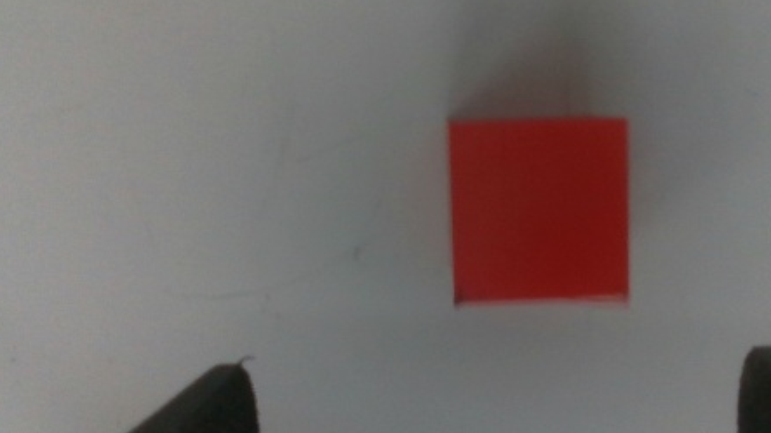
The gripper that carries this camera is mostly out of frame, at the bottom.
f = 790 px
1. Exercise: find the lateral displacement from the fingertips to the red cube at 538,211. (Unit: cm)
Right: 1.2 centimeters.
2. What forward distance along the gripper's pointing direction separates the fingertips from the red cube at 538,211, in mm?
88 millimeters.
